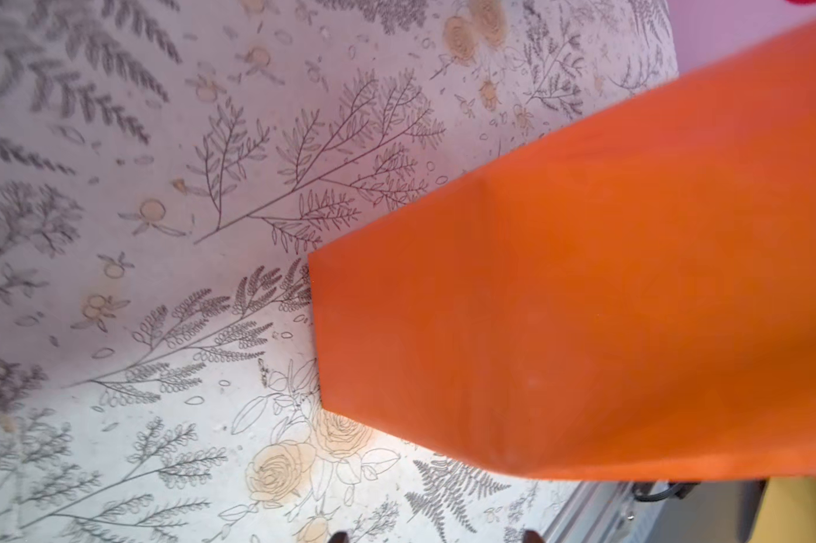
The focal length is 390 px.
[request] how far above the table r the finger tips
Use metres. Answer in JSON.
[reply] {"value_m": 0.127}
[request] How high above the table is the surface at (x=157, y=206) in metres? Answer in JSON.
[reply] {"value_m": 0.000}
